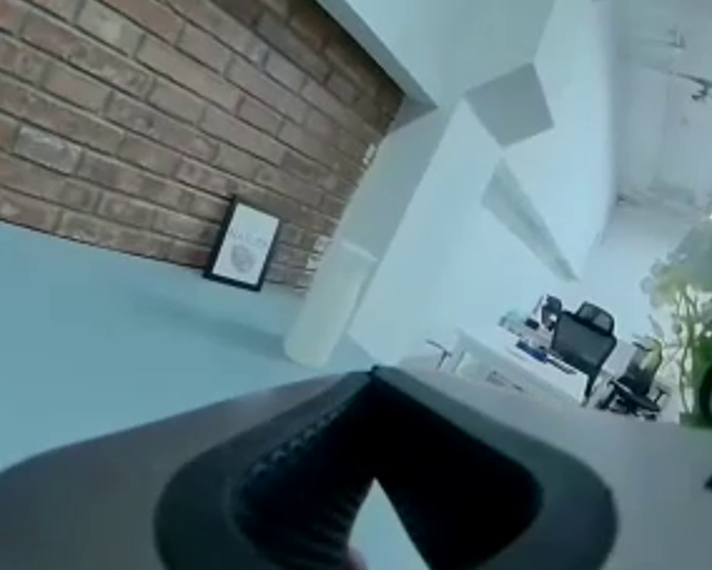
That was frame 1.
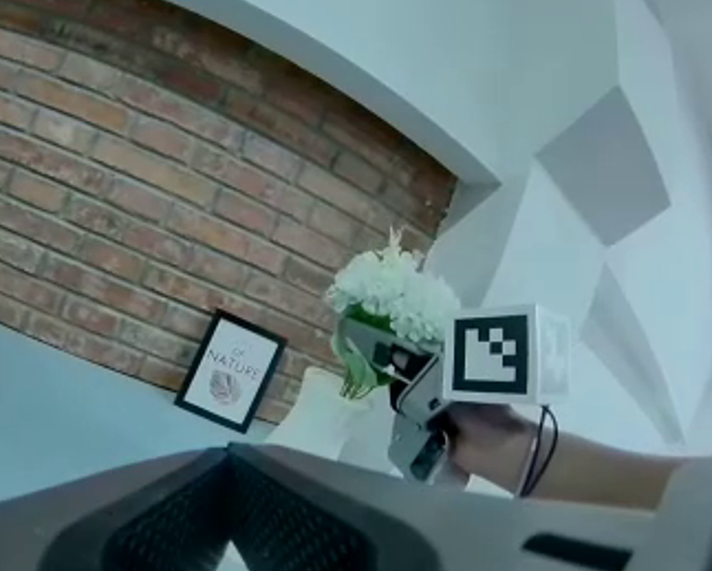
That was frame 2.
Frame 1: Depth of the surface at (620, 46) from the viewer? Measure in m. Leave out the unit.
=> 2.16
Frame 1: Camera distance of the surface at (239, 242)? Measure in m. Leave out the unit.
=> 0.88
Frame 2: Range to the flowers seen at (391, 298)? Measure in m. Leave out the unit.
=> 0.31
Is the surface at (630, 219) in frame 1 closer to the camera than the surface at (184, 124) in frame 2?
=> No.
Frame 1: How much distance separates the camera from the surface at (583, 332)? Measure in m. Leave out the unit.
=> 2.61
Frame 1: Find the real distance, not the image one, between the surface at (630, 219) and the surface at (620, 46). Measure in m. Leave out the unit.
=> 2.99
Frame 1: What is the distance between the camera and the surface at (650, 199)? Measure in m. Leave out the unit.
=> 4.26
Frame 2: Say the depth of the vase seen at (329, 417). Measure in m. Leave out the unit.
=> 0.34
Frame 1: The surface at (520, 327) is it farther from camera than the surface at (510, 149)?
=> Yes.
